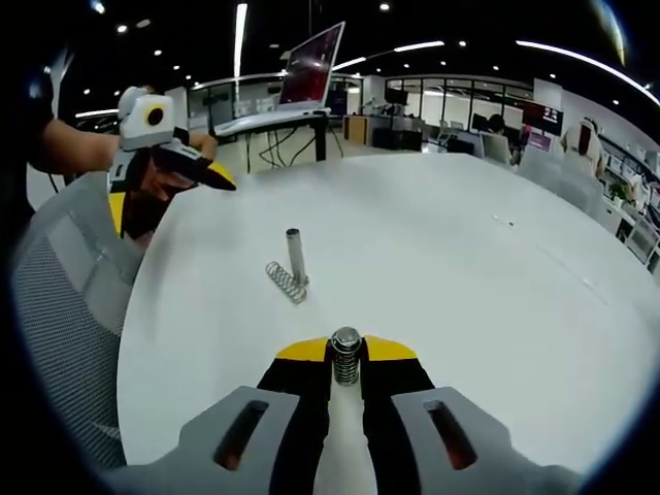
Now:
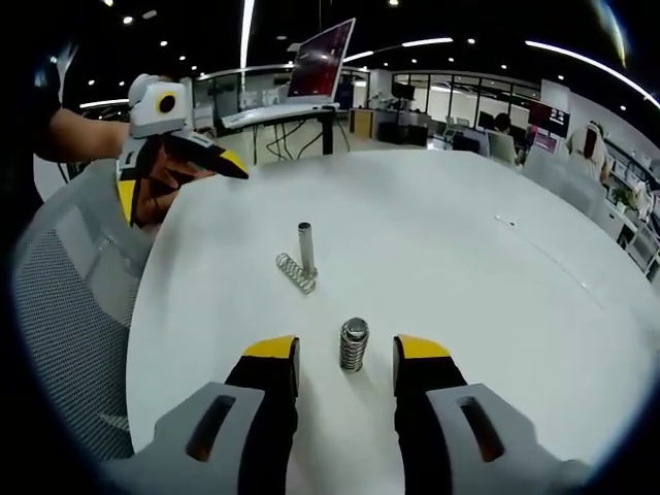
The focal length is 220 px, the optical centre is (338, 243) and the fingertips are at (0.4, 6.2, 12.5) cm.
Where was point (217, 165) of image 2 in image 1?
[205, 177]
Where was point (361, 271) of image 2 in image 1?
[353, 278]
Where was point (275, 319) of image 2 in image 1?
[267, 328]
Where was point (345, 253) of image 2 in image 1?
[337, 259]
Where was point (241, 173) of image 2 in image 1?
[229, 185]
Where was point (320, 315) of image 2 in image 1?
[311, 324]
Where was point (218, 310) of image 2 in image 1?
[208, 321]
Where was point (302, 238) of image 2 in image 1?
[291, 245]
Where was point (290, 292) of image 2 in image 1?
[281, 301]
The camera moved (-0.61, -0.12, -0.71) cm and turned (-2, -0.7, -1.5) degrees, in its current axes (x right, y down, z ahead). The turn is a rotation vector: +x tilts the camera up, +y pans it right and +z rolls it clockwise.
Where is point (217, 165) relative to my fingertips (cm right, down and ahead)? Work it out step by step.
Match in image 1: (205, 177)
Lens distortion: too large to triangulate
Estimated depth ≈ 22.1 cm
Right of the camera ≈ -14.4 cm
Down from the camera ≈ -9.3 cm
Offset = (right, down, depth) - fingertips = (-14.4, -9.3, 22.1) - (0.4, 6.2, 12.5) = (-14.8, -15.5, 9.6) cm
Between the fingers? no
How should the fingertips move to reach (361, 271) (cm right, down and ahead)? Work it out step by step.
Match in image 1: (353, 278)
Lens distortion: small
Corrected for the turn = (353, 278) rotated by (2, 0.7, 1.5) degrees = (355, 271)
Disparity in x = 355 - 361 = -6 px, too small to triangulate
Estimated depth ≈ 22.6 cm
Right of the camera = (x - centre x) · depth / focal length = (361 - 338) · 22.6 / 220 = 2.4 cm
Down from the camera = (y - centre y) · depth / focal length = (271 - 243) · 22.6 / 220 = 2.9 cm
Offset = (right, down, depth) - fingertips = (2.4, 2.9, 22.6) - (0.4, 6.2, 12.5) = (2.0, -3.3, 10.1) cm
Between the fingers? no
